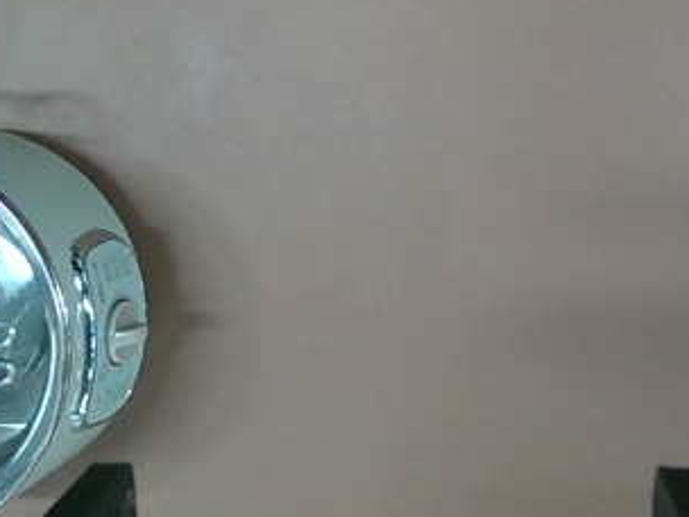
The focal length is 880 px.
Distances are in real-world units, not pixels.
Tell me how far it is between pixel (449, 173) and pixel (613, 232).
12.2 centimeters
Tell me how far it is between pixel (461, 257) and pixel (570, 130).
11.8 centimeters
Tell me how far it is between pixel (554, 427) and pixel (672, 382).
9.0 centimeters
